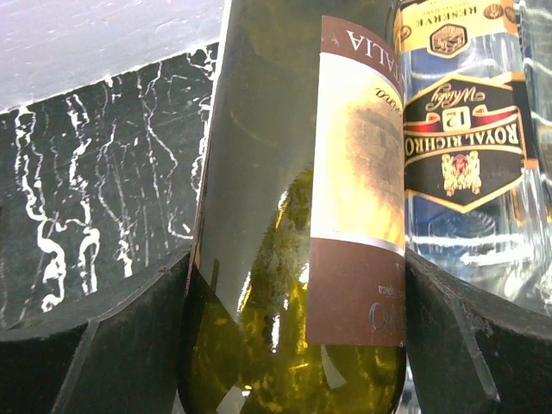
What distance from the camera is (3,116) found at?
1.453 feet

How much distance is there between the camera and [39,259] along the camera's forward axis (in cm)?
38.5

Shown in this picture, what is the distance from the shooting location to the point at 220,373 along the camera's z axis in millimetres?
108

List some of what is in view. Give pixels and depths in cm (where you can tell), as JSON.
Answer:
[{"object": "whisky bottle", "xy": [477, 241], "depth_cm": 15.8}, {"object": "black label", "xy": [460, 138], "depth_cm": 17.0}, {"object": "cream label", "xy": [356, 147], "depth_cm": 12.0}, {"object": "gold band", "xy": [451, 26]}, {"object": "wine bottle", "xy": [270, 259], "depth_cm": 11.1}]

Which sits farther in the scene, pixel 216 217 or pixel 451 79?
pixel 451 79

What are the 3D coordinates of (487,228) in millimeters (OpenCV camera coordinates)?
(93, 9, 157)

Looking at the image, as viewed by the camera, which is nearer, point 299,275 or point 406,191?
point 299,275

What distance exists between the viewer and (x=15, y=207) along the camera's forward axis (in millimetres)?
407

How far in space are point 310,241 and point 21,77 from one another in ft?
1.41

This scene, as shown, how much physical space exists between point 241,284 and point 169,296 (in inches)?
0.94

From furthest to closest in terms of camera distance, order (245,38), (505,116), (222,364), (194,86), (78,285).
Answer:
1. (194,86)
2. (78,285)
3. (505,116)
4. (245,38)
5. (222,364)

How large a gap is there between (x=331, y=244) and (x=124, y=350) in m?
0.06

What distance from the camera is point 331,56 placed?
0.418 ft

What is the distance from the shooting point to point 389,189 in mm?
124

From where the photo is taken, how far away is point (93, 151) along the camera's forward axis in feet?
1.34

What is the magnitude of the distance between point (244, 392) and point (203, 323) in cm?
2.4

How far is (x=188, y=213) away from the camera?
1.218ft

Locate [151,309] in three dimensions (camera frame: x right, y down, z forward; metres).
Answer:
(-0.034, 0.028, 0.105)
